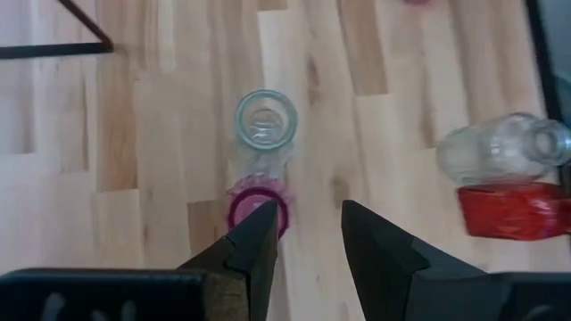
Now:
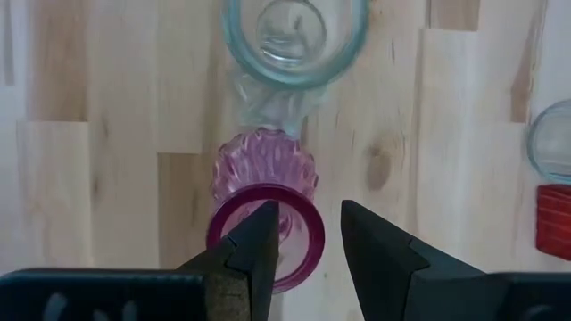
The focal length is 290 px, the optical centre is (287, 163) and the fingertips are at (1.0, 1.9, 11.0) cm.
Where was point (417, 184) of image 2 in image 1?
[371, 200]
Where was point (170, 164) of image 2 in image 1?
[195, 209]
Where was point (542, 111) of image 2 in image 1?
[444, 138]
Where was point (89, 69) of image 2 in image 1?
[138, 154]
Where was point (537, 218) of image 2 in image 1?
[462, 211]
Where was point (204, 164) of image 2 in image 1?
[219, 206]
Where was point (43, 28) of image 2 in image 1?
[107, 131]
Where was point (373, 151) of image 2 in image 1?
[335, 182]
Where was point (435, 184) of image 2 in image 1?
[384, 198]
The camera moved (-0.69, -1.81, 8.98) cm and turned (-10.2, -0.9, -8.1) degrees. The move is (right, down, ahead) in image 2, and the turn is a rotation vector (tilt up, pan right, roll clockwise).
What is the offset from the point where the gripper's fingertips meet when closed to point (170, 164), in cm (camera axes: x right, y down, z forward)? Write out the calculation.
Match in image 1: (195, 209)
Lens distortion: small
Without the rotation = (195, 209) rotated by (10.2, 0.9, 8.1) degrees = (199, 144)
Shift in x = 199 - 170 = 29 px
Pixels from centre = 199 - 287 = -88 px
Depth = (focal length * move right - pixels from centre * move ahead) / shift = (290 * (-0.69) - (-88) * 8.98) / 29 = (-200.1 - (-790.24)) / 29 = 590.14 / 29 = 20.3 cm
Right of the camera = (x - centre x) * depth / focal length = (170 - 287) * 20.3 / 290 = -8.2 cm
Down from the camera = (y - centre y) * depth / focal length = (164 - 163) * 20.3 / 290 = 0.1 cm
Offset = (right, down, depth) - fingertips = (-8.2, 0.1, 20.3) - (1.0, 1.9, 11.0) = (-9.2, -1.8, 9.3) cm
Is that point where the fingertips would close? no
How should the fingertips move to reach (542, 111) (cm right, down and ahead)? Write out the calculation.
Match in image 1: (444, 138)
Lens distortion: small
Without the rotation = (444, 138) rotated by (10.2, 0.9, 8.1) degrees = (460, 108)
Shift in x = 460 - 542 = -82 px
Pixels from centre = 460 - 287 = 173 px
Depth = (focal length * move right - pixels from centre * move ahead) / shift = (290 * (-0.69) - 173 * 8.98) / (-82) = (-200.1 - 1553.54) / (-82) = -1753.64 / (-82) = 21.4 cm
Right of the camera ≈ 19.1 cm
Down from the camera ≈ -3.8 cm
Offset = (right, down, depth) - fingertips = (19.1, -3.8, 21.4) - (1.0, 1.9, 11.0) = (18.1, -5.7, 10.4) cm
Is that point where the fingertips would close? no
